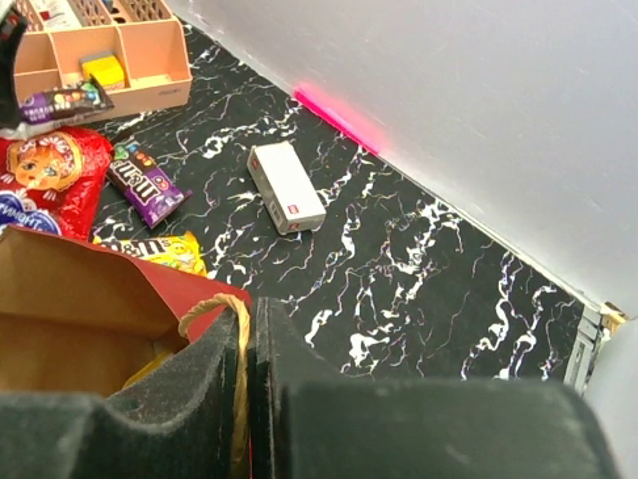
> So how far away from us is the spot at pixel (239, 54) in this picture?
1. 79.5 centimeters
2. 167.9 centimeters
3. 749.7 centimeters
4. 354.8 centimeters
1. 79.5 centimeters
> How far off is the spot at pixel (147, 187) from whoever took this picture?
1. 121.3 centimeters
2. 56.5 centimeters
2. 56.5 centimeters
> What's farther from the viewpoint: the spot at pixel (608, 141) or the spot at pixel (55, 435)?
1. the spot at pixel (608, 141)
2. the spot at pixel (55, 435)
1. the spot at pixel (608, 141)
> Please report the distance between the lens and the spot at pixel (188, 368).
1. 17.1 centimeters
2. 9.2 centimeters
3. 5.0 centimeters
4. 31.8 centimeters
2. 9.2 centimeters
